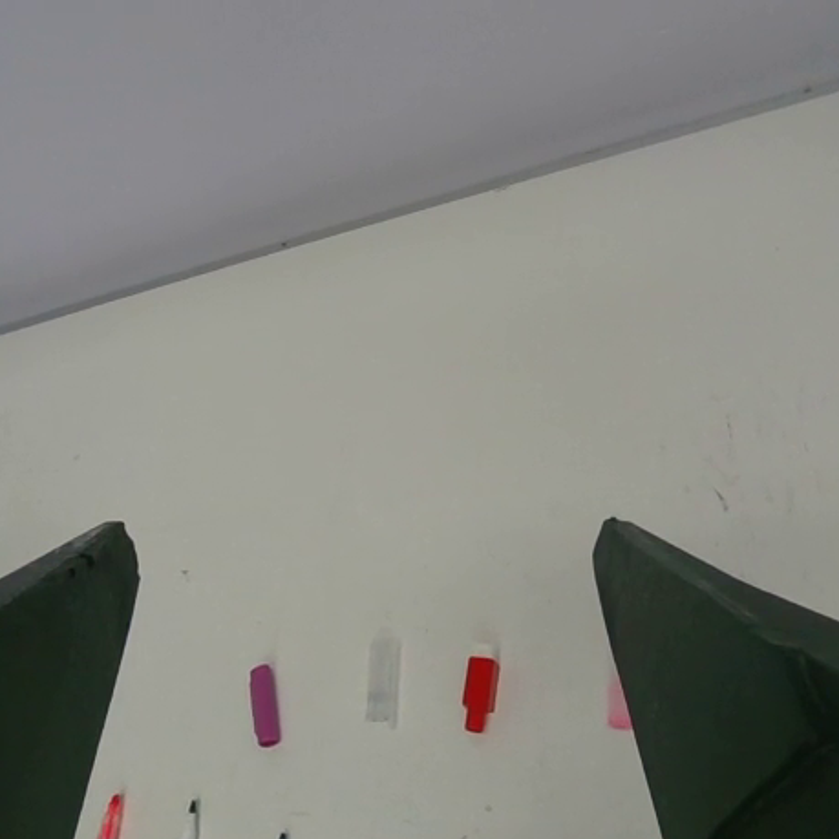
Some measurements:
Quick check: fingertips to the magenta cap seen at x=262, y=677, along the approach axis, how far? The magenta cap seen at x=262, y=677: 95 millimetres.
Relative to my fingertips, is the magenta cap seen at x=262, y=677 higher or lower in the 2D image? The magenta cap seen at x=262, y=677 is lower in the 2D image.
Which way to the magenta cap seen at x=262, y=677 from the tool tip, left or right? I'm going with left.
